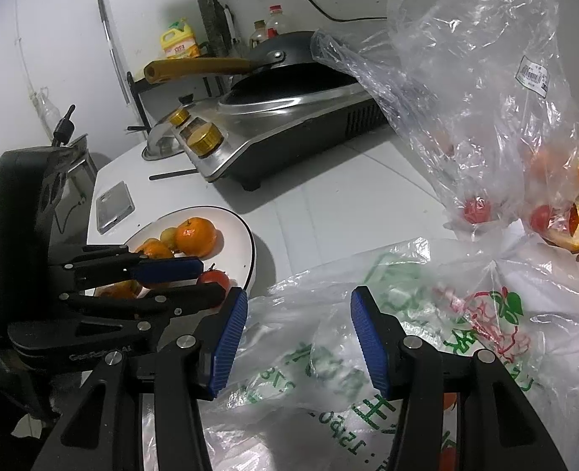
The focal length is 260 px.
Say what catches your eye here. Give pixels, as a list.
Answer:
- printed plastic bag [407,327]
- tomato [214,277]

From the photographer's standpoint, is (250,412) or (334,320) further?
(334,320)

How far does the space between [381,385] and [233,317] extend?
6.1 centimetres

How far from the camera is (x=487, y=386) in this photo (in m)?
0.048

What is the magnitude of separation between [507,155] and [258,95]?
12.71 inches

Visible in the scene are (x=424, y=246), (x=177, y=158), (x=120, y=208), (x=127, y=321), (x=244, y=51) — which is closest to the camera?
(x=127, y=321)

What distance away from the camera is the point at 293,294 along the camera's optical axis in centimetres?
18.5

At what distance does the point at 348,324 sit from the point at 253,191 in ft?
0.705

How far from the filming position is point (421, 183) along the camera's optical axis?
10.49 inches

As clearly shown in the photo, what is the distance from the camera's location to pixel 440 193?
23.9 centimetres

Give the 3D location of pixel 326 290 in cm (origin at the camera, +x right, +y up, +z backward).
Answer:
(2.6, -3.9, -18.0)

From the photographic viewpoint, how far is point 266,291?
0.208 metres

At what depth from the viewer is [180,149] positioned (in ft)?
1.728

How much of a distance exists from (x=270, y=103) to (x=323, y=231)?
0.603 ft

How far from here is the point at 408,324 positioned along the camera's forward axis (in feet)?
0.515

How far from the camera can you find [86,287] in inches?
5.45

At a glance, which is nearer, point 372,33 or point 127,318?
point 127,318

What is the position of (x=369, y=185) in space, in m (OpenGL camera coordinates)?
(0.092, 0.057, -0.284)
